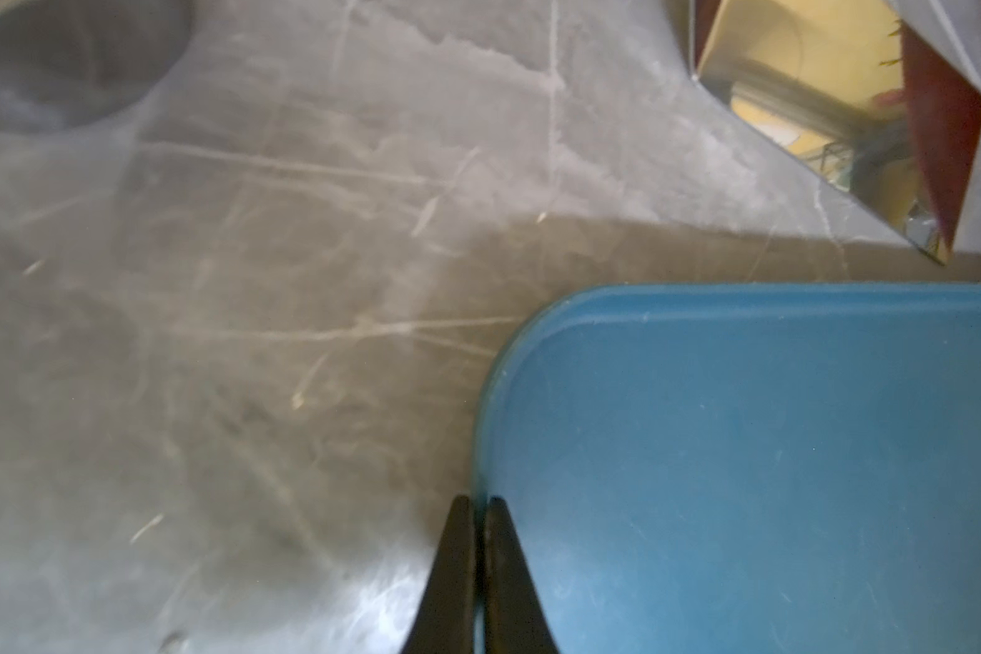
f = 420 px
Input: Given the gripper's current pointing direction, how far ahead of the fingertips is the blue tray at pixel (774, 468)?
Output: Approximately 1.5 in.
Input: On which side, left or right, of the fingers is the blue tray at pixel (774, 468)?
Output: Right.
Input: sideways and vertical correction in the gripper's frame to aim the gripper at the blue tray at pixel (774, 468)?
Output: 4.1 in right, then 1.1 in down.
